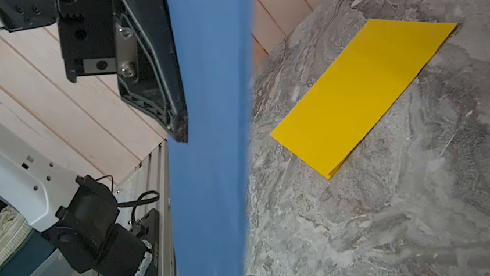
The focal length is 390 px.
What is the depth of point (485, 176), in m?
0.291
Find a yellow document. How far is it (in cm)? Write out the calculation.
Location: (367, 78)
Endpoints: (299, 157), (413, 21)
Size in the image = sqrt((413 - 299)^2 + (157 - 21)^2) = 177 px
Physical size: about 20.9 cm
Depth = focal length * physical size / size in the image = 390 * 20.9 / 177 = 46.1 cm
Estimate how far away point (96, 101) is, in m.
0.796
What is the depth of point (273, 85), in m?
0.645
